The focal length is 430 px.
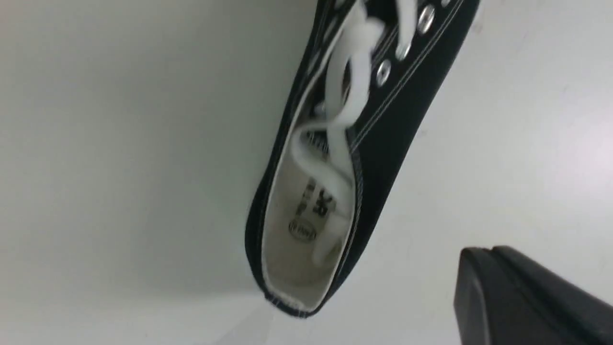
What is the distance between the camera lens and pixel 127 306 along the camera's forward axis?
0.279 m

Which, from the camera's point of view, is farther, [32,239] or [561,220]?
[561,220]

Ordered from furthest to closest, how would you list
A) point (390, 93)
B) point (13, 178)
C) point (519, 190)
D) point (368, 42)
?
point (519, 190), point (13, 178), point (390, 93), point (368, 42)

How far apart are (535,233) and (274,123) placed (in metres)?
0.196

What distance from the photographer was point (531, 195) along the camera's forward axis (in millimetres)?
303

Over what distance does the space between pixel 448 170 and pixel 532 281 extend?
0.691 ft

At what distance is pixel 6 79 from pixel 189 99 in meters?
0.108

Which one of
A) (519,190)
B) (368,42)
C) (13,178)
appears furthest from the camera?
(519,190)

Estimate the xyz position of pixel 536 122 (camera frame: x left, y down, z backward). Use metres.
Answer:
(-0.151, -0.039, -0.299)

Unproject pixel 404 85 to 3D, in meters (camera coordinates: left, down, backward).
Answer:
(-0.048, -0.052, -0.238)

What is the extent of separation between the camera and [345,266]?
0.742ft

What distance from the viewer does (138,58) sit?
267 millimetres

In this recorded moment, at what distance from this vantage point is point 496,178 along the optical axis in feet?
0.984

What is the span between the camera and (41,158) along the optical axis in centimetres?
26.7

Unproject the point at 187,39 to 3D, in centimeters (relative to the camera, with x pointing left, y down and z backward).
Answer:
(7.9, -8.7, -26.9)

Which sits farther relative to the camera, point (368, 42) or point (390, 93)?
point (390, 93)

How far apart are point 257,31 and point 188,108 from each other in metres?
0.064

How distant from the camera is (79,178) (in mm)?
271

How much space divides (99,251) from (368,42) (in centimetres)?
20.8

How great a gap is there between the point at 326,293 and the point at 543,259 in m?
0.180

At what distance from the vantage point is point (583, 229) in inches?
12.08

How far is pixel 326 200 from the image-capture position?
245mm

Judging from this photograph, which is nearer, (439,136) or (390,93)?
(390,93)
